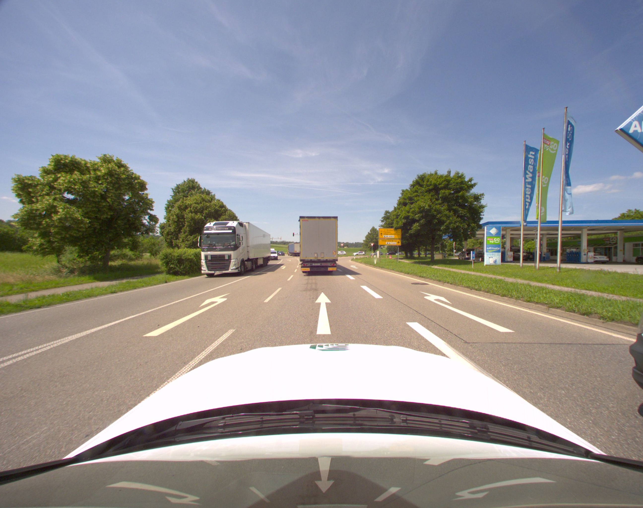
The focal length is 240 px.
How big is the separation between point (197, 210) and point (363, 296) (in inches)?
1242

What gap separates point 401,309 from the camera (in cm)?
633

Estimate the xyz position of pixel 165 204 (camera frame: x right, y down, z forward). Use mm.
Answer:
(-28277, -8381, 42312)

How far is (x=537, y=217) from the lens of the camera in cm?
1671

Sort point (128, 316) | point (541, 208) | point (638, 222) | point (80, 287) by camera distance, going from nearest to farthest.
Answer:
1. point (128, 316)
2. point (80, 287)
3. point (541, 208)
4. point (638, 222)

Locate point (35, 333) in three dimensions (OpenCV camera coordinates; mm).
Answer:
(-5855, 1611, 4853)

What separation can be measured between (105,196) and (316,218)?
14877 millimetres

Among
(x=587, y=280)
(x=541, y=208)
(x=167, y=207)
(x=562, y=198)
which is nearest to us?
(x=587, y=280)

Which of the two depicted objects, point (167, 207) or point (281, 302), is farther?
point (167, 207)

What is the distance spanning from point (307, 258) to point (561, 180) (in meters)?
16.1

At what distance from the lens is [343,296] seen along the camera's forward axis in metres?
8.51

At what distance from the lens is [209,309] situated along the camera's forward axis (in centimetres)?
663

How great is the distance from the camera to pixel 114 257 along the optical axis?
25.1 metres

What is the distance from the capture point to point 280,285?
11.6m

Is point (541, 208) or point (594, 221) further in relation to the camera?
point (594, 221)

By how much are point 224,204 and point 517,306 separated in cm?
3922

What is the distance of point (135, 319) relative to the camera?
576 centimetres

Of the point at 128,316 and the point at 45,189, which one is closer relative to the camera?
the point at 128,316

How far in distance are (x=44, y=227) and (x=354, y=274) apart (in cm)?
1932

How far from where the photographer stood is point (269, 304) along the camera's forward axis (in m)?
7.23

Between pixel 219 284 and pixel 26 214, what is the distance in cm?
1294

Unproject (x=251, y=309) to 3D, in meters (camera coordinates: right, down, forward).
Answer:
(-2.03, 1.52, 6.52)

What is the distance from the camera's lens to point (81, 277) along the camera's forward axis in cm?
1452
